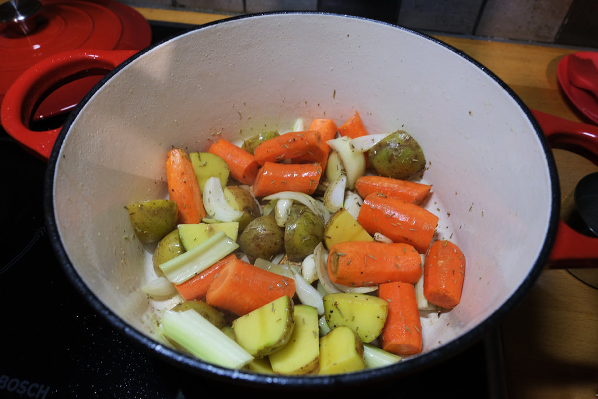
> depth from camera for the orange carrot piece at (372, 263)
Approx. 12.0 in.
> depth from camera for the white onion piece at (302, 200)
Approx. 13.3 in.
> depth from camera for the small whole potato at (397, 156)
Approx. 13.9 in.
> depth from camera for the potato chunk at (299, 345)
Approx. 10.7 in.
